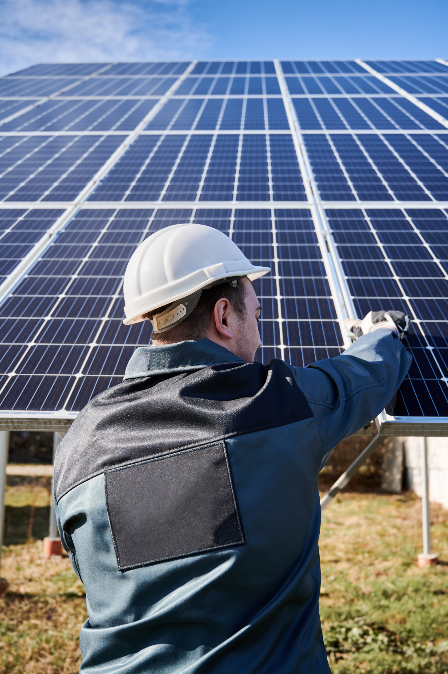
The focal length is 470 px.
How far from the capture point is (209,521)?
1.66 m

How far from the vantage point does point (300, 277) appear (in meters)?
3.91

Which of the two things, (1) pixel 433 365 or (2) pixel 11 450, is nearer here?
(1) pixel 433 365

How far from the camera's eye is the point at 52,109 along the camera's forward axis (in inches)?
366

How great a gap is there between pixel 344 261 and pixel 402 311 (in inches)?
32.9

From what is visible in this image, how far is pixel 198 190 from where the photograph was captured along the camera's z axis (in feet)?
17.8

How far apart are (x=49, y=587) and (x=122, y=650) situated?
657 centimetres

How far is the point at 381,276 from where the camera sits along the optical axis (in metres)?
3.86

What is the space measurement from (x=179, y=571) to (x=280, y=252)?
307 centimetres

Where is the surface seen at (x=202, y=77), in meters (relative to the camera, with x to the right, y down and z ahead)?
(-0.54, -6.43, 11.73)

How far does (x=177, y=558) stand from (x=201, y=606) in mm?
174

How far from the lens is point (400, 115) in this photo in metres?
8.06

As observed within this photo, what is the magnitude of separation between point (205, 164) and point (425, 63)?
9.42m

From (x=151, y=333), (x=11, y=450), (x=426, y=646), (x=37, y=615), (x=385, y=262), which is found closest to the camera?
(x=151, y=333)

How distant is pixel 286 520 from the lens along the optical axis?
173cm

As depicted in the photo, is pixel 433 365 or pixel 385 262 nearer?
pixel 433 365

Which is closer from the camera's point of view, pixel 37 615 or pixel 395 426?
pixel 395 426

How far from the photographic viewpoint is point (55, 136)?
7742 mm

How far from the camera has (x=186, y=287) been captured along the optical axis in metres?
2.27

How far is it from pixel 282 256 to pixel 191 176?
233cm

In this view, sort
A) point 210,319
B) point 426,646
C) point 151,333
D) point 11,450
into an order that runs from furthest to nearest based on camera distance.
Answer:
point 11,450 > point 426,646 > point 151,333 > point 210,319

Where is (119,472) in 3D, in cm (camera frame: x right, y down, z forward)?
(-39, 50, 175)

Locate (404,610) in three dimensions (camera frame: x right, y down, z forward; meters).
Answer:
(2.36, 3.58, 6.18)
